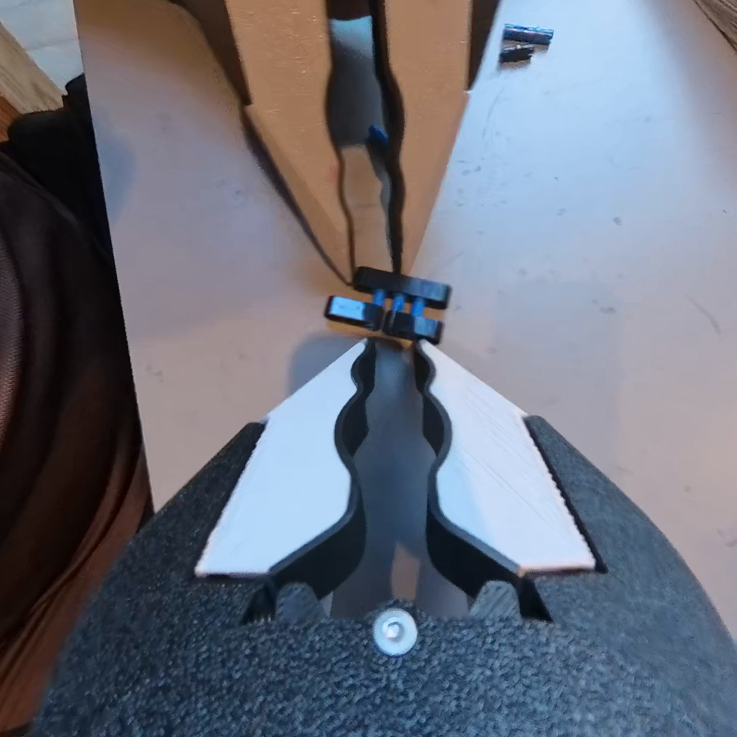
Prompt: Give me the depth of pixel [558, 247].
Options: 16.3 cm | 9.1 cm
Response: 16.3 cm

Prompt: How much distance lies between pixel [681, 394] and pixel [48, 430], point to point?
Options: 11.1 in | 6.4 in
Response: 11.1 in

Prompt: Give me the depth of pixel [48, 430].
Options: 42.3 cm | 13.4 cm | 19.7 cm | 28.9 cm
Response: 19.7 cm

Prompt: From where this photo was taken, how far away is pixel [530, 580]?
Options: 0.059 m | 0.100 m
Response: 0.059 m

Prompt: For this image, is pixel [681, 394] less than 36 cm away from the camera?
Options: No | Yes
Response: Yes

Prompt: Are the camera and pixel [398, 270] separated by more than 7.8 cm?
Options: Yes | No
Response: Yes

